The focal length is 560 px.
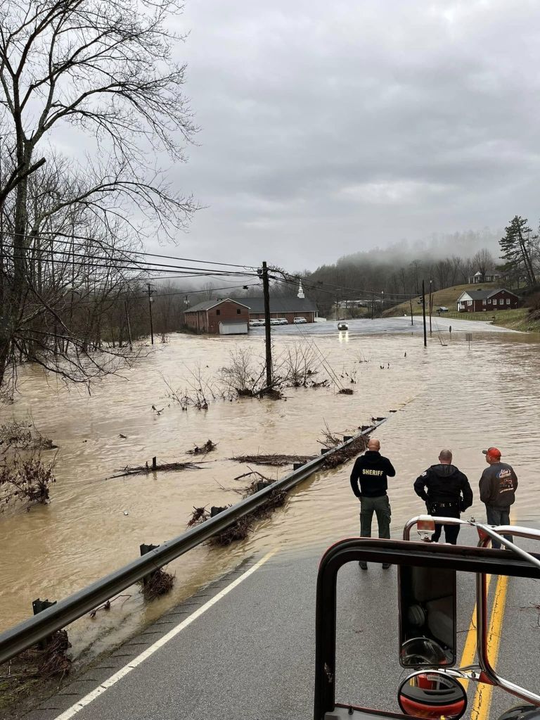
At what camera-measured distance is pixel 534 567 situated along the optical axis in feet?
7.00

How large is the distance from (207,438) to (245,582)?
39.8 ft

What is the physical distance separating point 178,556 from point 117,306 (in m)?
43.0

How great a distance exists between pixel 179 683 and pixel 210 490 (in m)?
7.85

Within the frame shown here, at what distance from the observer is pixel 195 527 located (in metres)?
7.83

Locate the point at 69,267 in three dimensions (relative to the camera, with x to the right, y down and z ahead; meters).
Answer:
(-6.59, -3.03, 18.39)

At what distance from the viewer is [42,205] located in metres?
20.2

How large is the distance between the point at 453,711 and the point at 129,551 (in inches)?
310

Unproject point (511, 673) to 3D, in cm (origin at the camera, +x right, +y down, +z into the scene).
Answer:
(201, 261, 464)

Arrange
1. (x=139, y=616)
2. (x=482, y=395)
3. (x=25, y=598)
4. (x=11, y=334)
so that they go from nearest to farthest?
(x=139, y=616)
(x=25, y=598)
(x=11, y=334)
(x=482, y=395)

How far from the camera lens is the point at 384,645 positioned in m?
5.20

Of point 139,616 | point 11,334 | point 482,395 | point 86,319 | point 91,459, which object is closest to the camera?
point 139,616

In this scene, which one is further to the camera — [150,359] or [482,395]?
[150,359]

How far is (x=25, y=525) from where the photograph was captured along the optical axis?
36.8ft

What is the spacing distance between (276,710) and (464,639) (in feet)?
6.40

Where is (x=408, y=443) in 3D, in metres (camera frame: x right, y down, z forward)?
(4.06, 2.46, 16.42)

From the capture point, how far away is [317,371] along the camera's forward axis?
126ft

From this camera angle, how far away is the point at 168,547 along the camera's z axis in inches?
281

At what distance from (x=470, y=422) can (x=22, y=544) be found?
48.0 feet

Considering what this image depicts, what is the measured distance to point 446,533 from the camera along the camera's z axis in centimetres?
707

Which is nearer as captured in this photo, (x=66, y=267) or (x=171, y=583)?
(x=171, y=583)

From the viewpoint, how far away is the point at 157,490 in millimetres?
12984
